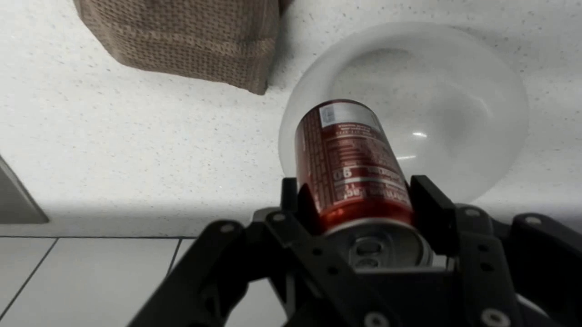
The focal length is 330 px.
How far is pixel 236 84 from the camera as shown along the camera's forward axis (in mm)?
304

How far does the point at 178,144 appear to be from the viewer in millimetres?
399

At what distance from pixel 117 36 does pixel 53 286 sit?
400 mm

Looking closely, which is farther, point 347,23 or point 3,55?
point 3,55

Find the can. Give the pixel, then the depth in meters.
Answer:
[354, 159], 0.150 meters

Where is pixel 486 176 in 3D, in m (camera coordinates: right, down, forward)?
(0.177, 0.016, 0.305)

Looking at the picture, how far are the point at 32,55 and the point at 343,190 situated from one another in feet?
1.198

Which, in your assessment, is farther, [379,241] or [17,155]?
[17,155]

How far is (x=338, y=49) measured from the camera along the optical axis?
0.246m

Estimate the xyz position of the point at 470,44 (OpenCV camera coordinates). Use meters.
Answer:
(0.119, -0.078, 0.223)

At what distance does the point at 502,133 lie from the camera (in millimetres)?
275

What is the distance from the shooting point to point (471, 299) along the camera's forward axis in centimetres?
7.4

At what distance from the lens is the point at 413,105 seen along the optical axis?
0.351 metres

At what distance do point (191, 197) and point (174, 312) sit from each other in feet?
1.293

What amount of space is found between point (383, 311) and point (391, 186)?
3.05 inches

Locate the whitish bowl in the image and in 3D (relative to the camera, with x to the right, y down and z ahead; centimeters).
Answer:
(504, 104), at (16.1, -4.3, 25.5)

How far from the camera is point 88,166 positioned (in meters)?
0.430

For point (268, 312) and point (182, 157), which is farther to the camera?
point (268, 312)

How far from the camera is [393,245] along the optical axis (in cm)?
13.5
